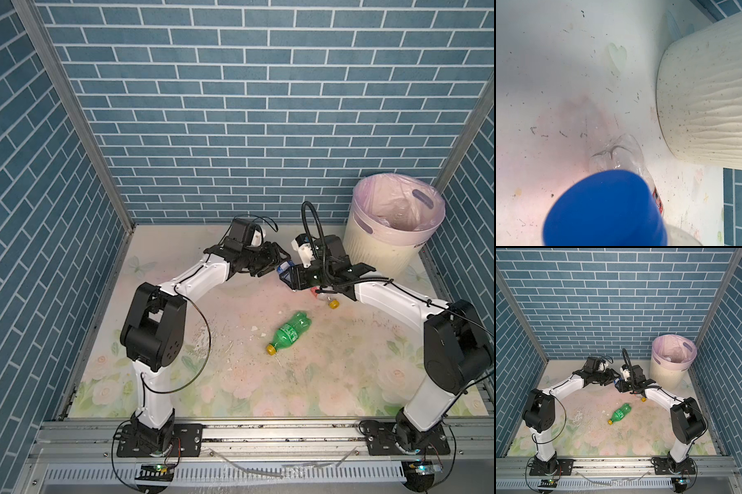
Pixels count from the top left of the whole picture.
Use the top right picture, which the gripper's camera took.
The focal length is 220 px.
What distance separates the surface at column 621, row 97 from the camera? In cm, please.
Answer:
31
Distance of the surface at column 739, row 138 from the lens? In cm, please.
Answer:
28
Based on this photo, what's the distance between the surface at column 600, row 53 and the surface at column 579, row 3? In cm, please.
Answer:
5
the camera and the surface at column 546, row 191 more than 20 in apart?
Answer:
Nope.
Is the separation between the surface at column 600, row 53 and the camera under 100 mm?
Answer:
Nope.
